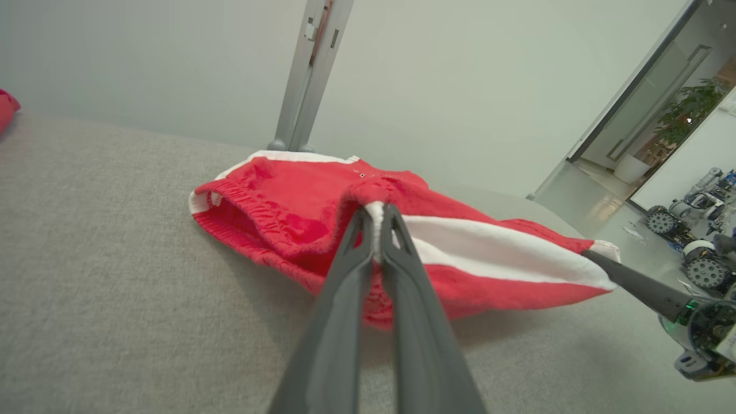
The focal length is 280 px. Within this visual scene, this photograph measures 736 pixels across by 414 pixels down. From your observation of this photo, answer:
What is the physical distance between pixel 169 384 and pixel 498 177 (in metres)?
1.045

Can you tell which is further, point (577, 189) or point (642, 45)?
point (577, 189)

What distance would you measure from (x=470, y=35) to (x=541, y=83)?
12.21 inches

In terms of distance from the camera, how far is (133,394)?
0.122 meters

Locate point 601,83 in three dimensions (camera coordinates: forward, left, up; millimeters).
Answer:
(873, -754, 368)

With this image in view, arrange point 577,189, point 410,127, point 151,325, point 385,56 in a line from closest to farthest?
point 151,325
point 385,56
point 410,127
point 577,189

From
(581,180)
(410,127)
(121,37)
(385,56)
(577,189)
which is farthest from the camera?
(581,180)

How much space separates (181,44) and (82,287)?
48.7 centimetres

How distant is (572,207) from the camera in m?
2.565

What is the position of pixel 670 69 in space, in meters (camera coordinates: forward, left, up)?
(3.581, -4.132, 1.748)

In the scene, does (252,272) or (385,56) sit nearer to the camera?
(252,272)

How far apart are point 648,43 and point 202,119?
1291 mm

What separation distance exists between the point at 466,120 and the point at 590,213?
2650mm

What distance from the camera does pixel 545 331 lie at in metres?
0.270

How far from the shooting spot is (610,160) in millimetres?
4392

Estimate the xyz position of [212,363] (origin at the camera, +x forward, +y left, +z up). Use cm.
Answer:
(14.5, 8.2, -8.8)

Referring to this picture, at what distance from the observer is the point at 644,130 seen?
4.111 metres

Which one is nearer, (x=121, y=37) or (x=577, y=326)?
(x=577, y=326)

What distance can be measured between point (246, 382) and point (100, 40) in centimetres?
59.0

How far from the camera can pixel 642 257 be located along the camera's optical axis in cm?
226.6

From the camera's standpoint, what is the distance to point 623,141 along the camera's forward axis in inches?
166.21

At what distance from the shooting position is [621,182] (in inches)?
163.98

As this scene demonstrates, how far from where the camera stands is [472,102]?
754mm
